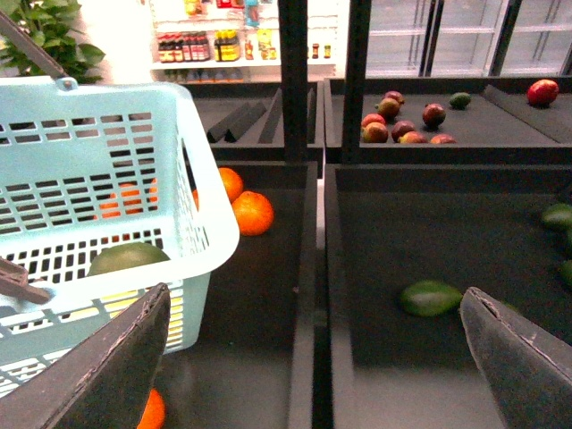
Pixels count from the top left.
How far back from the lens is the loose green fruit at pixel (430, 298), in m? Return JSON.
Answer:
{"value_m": 0.551}
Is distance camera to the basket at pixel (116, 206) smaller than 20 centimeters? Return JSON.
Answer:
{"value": false}
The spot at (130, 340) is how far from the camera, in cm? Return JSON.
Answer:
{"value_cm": 7.8}
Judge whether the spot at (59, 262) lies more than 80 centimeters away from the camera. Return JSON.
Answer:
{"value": false}
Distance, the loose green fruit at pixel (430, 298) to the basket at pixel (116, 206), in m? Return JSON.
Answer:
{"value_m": 0.482}
